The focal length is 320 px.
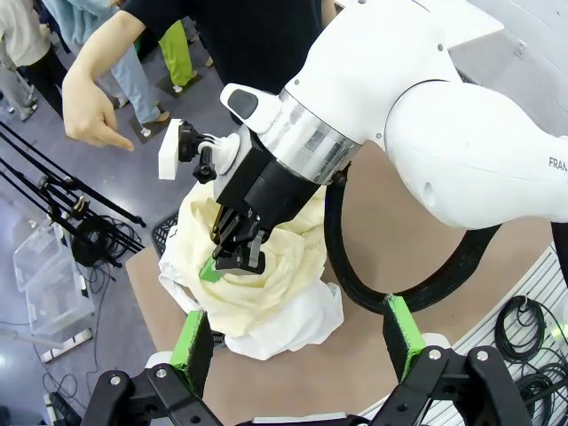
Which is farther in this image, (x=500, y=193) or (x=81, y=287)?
(x=81, y=287)

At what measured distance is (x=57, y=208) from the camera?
1.203 m

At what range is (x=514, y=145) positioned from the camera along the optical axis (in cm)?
16.5

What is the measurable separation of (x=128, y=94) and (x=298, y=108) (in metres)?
2.069

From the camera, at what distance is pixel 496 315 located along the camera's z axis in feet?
2.267

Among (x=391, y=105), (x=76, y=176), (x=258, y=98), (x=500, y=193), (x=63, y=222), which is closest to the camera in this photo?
(x=500, y=193)

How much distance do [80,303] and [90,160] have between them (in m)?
1.234

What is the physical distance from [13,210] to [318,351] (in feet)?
9.807

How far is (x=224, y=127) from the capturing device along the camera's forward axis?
82.89 inches

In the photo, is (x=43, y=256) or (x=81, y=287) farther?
(x=43, y=256)

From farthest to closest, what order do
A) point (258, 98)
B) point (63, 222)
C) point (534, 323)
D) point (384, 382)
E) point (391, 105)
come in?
point (63, 222) → point (534, 323) → point (384, 382) → point (258, 98) → point (391, 105)

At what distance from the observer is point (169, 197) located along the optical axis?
1932 millimetres

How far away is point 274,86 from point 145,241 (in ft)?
4.447

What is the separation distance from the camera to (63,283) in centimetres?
174.9

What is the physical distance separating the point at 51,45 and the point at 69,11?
1.026 m

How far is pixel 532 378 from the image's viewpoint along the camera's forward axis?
567 millimetres

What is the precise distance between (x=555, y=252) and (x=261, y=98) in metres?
0.984

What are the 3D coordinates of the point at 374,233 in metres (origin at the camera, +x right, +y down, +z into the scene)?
(0.209, 0.045, 0.703)

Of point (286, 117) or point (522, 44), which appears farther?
point (522, 44)

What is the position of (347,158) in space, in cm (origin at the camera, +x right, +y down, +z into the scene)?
(5.6, -4.7, 26.7)

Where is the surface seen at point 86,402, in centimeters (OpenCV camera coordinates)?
(-115.5, 111.5, 140.7)

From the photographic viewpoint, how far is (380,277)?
0.660m

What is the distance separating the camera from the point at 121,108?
2.461 metres
